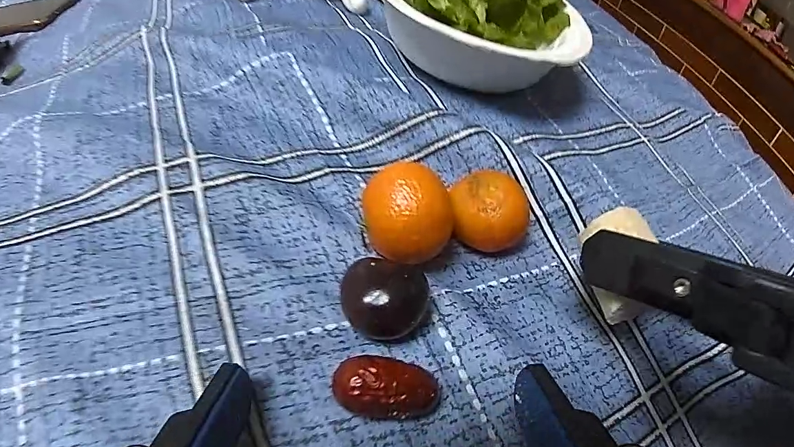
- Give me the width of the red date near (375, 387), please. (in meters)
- 0.018 meters.
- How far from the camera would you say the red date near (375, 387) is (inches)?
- 4.4 inches.
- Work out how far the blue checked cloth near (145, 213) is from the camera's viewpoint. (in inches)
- 6.1 inches.
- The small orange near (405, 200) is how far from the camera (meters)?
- 0.141 meters.
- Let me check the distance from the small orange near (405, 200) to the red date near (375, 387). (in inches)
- 2.4 inches.
